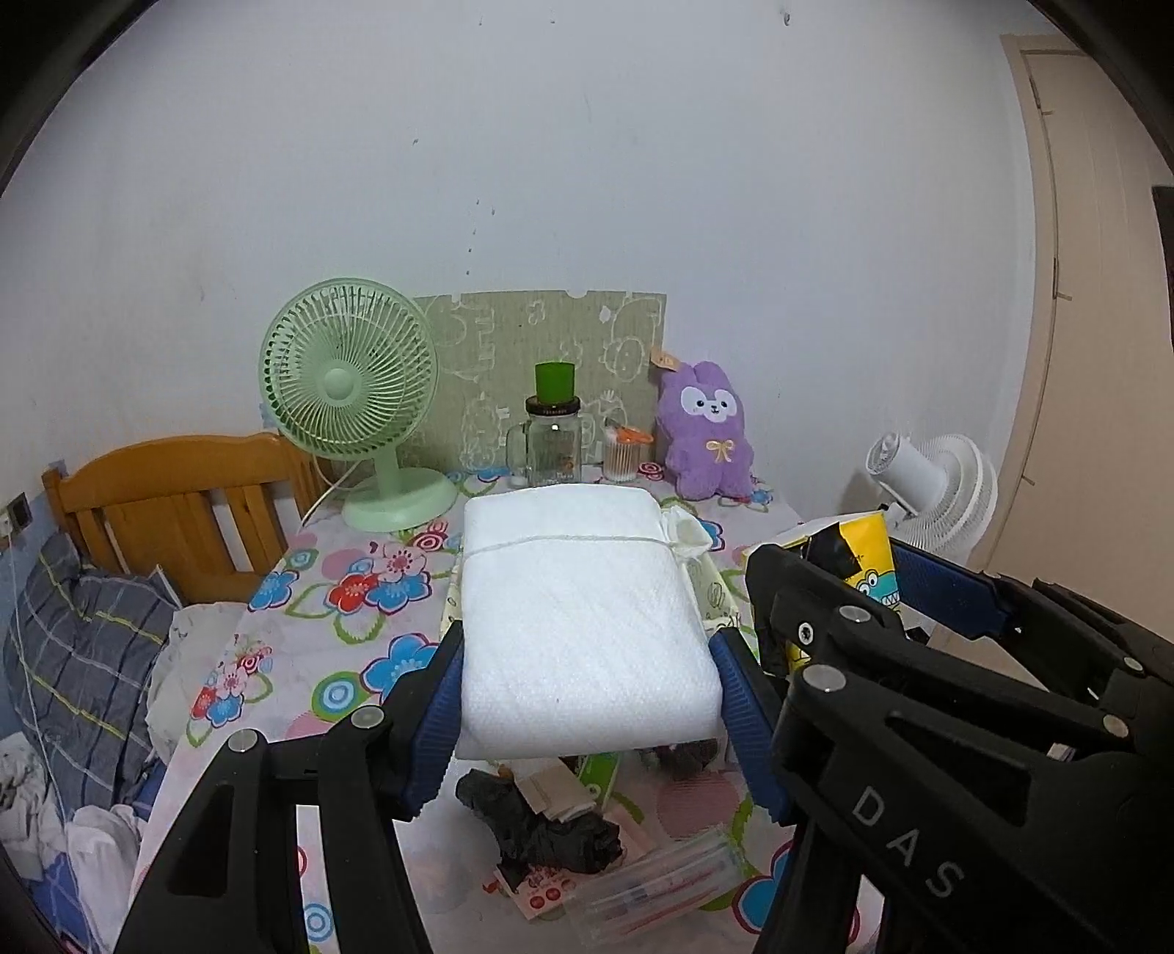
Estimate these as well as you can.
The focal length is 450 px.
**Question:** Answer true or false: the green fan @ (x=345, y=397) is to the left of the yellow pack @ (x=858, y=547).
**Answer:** True

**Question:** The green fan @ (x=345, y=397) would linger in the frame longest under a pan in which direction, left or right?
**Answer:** Left

